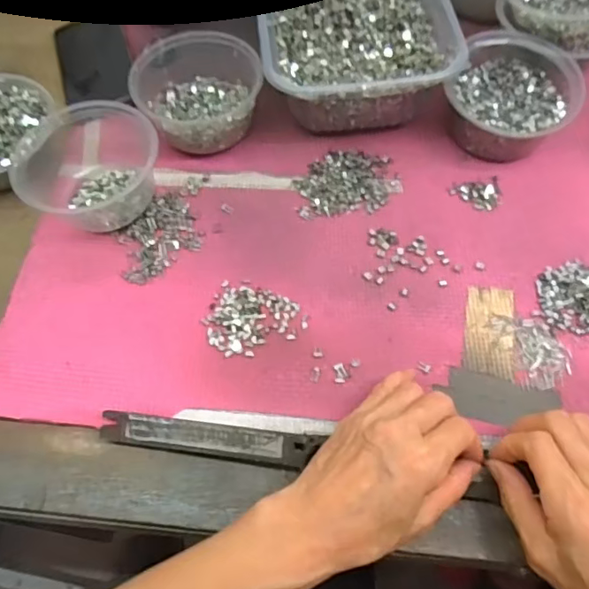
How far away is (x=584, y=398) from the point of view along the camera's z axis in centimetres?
37.8

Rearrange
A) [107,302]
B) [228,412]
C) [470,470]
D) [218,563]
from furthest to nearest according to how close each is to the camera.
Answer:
[107,302]
[228,412]
[470,470]
[218,563]

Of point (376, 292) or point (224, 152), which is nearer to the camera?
point (376, 292)

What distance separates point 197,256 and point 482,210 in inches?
9.74

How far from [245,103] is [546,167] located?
276 mm

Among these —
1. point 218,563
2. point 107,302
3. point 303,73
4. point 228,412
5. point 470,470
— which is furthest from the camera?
point 303,73

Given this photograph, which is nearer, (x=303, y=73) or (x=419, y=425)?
(x=419, y=425)

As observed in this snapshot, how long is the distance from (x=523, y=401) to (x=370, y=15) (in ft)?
1.25

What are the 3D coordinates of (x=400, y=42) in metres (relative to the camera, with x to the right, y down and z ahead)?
(0.101, -0.240, 0.506)

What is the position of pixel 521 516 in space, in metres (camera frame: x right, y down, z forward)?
(0.134, 0.132, 0.313)

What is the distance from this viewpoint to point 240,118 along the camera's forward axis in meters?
0.47

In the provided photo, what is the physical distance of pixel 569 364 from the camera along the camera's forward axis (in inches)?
15.34

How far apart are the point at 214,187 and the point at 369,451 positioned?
0.927 feet

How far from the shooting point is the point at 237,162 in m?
0.50

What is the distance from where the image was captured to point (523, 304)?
41.4 centimetres

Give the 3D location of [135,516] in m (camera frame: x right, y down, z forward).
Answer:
(-0.107, 0.150, 0.358)

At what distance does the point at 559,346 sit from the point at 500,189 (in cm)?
15.0

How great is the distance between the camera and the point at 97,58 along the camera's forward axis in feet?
2.29

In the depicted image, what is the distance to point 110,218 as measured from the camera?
0.45m

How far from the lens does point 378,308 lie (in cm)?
41.6

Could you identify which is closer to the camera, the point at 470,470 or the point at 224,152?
the point at 470,470

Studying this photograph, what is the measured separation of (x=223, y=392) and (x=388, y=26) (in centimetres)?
38.0

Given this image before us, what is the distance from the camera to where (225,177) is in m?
0.48
